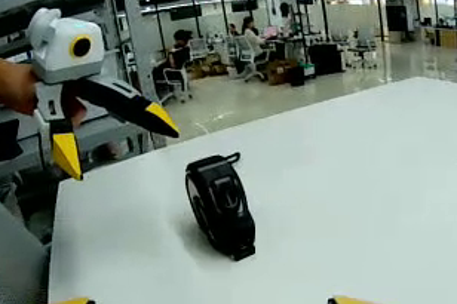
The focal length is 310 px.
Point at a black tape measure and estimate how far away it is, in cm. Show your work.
Location: (212, 181)
Opposite edges: (210, 158), (231, 258)
Size in the image = sqrt((231 - 210)^2 + (258 - 158)^2) = 102 px
Actual size: about 10.2 cm
Distance from the camera = focal length * actual size / size in the image = 310 * 10.2 / 102 = 31.0 cm
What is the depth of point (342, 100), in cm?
78.2
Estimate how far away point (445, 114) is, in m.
0.56
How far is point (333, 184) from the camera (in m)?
0.39
